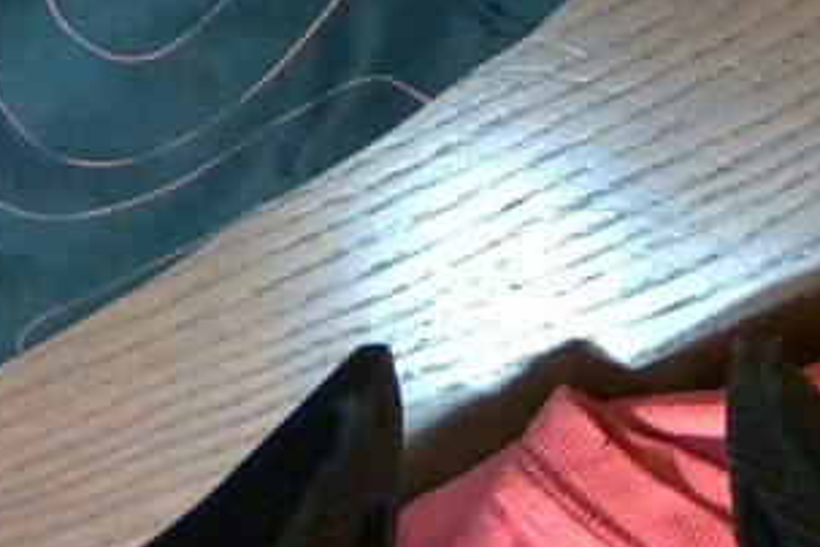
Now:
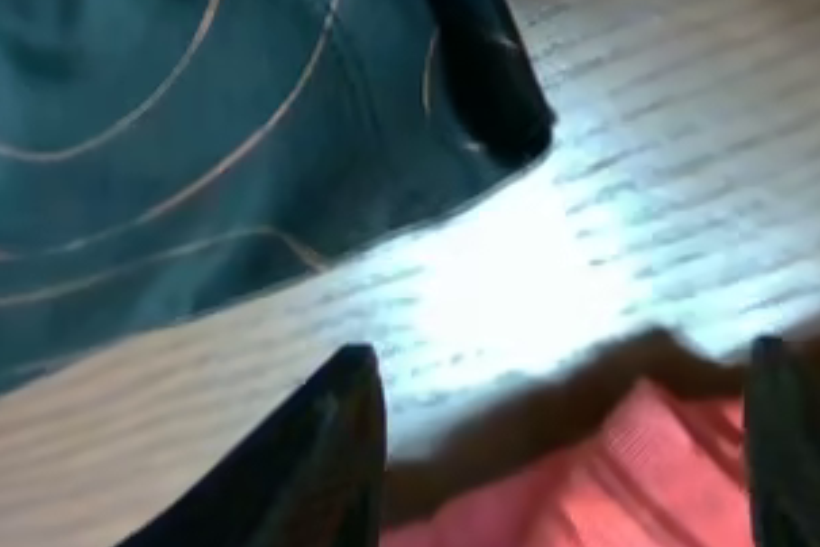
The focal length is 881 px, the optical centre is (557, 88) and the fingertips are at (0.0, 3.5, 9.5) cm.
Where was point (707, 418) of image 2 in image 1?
[621, 418]
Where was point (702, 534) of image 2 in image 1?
[619, 518]
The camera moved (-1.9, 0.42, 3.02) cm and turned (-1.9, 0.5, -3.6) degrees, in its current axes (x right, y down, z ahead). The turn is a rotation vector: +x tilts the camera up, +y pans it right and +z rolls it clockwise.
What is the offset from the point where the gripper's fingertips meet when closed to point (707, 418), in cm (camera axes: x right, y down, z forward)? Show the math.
Same point in image 1: (621, 418)
Lens distortion: small
Without the rotation = (621, 418) rotated by (1.9, -0.5, 3.6) degrees = (593, 388)
Shift in x = 593 - 707 = -114 px
Pixels from centre = 593 - 557 = 36 px
Depth = (focal length · move right - pixels from centre · move ahead) / shift = (881 · (-1.9) - 36 · 3.02) / (-114) = (-1673.9 - 108.72) / (-114) = -1782.62 / (-114) = 15.6 cm
Right of the camera = (x - centre x) · depth / focal length = (707 - 557) · 15.6 / 881 = 2.7 cm
Down from the camera = (y - centre y) · depth / focal length = (418 - 88) · 15.6 / 881 = 5.8 cm
Offset = (right, down, depth) - fingertips = (2.7, 5.8, 15.6) - (0.0, 3.5, 9.5) = (2.7, 2.3, 6.1) cm
Would closing now pinch that exact spot? no
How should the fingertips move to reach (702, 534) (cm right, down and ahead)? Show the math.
Same point in image 1: (619, 518)
Lens distortion: small
Without the rotation = (619, 518) rotated by (1.9, -0.5, 3.6) degrees = (585, 485)
Shift in x = 585 - 702 = -117 px
Pixels from centre = 585 - 557 = 28 px
Depth = (focal length · move right - pixels from centre · move ahead) / shift = (881 · (-1.9) - 28 · 3.02) / (-117) = (-1673.9 - 84.56) / (-117) = -1758.46 / (-117) = 15.0 cm
Right of the camera = (x - centre x) · depth / focal length = (702 - 557) · 15.0 / 881 = 2.5 cm
Down from the camera = (y - centre y) · depth / focal length = (534 - 88) · 15.0 / 881 = 7.6 cm
Offset = (right, down, depth) - fingertips = (2.5, 7.6, 15.0) - (0.0, 3.5, 9.5) = (2.5, 4.1, 5.5) cm
Would closing now pinch that exact spot? no
